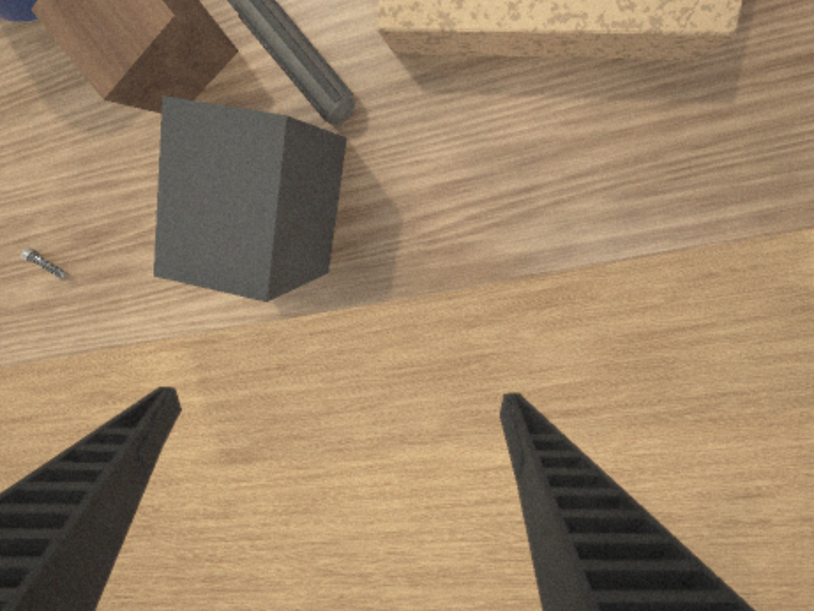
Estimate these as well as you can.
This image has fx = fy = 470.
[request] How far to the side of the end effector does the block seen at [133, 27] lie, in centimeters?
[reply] 9.1 centimeters left
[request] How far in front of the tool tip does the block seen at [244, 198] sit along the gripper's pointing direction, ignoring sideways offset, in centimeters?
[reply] ~7.9 centimeters
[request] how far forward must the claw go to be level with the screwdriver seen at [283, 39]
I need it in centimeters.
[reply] ~15.0 centimeters
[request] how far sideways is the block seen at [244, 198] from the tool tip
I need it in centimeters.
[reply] 4.1 centimeters left
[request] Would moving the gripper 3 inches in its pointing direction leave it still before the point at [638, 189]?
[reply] yep
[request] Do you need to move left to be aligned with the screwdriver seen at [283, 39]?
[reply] yep
